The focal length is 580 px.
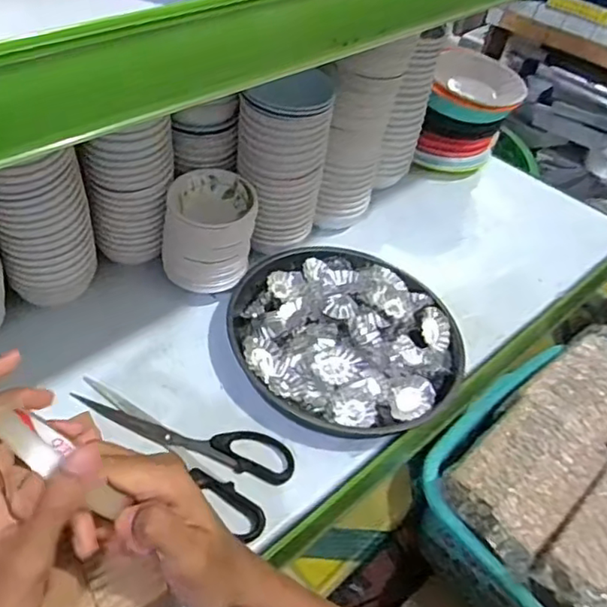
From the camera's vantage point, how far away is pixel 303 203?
2.040 feet

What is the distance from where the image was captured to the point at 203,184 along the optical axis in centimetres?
57.8

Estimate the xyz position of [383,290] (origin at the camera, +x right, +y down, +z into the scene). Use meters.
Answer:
(0.074, -0.015, 0.595)

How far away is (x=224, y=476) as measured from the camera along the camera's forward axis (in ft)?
1.56

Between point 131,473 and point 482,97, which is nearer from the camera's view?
point 131,473

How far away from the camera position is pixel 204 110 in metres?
0.54

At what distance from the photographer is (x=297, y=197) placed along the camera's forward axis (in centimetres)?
61.0

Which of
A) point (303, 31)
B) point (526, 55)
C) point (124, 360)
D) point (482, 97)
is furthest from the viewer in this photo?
point (526, 55)

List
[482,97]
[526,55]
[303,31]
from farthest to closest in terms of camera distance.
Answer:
[526,55] → [482,97] → [303,31]

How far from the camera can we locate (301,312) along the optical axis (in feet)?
1.86

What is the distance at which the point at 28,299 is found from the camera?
53.2 cm

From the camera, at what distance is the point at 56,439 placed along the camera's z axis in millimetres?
354

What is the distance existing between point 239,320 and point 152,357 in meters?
0.09

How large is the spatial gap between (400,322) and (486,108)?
0.37 m

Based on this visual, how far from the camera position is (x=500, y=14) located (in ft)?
7.00

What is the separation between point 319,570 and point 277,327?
231 mm

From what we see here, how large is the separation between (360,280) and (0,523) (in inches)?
15.63

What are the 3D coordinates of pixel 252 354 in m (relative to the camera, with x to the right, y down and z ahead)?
(-0.049, 0.044, 0.532)

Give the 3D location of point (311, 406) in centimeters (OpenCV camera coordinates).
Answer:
(0.3, 8.7, 52.4)

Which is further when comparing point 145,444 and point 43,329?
point 43,329

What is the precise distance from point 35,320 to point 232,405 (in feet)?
0.69

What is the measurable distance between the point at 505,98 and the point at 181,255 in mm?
484

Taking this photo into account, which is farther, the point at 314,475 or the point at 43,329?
the point at 43,329
